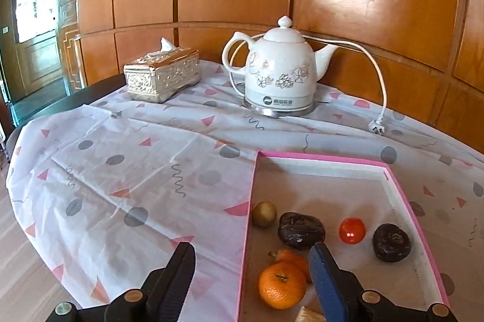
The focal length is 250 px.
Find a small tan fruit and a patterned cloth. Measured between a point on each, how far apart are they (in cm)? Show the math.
Small tan fruit: pixel (265, 213), depth ~ 24.8 cm
Patterned cloth: pixel (111, 181), depth ~ 30.9 cm
Offset in the image plane ~ 21.0 cm
Depth offset = 30.9 - 24.8 = 6.1 cm
Total distance = sqrt(offset in the image plane**2 + depth offset**2) = sqrt(21.0**2 + 6.1**2) = 21.9 cm
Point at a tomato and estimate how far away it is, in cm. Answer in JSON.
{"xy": [351, 229], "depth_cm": 23.4}
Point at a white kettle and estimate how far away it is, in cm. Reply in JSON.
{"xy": [281, 70], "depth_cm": 42.0}
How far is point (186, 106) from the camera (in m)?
0.487
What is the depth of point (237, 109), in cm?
49.2
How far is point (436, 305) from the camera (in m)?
0.060
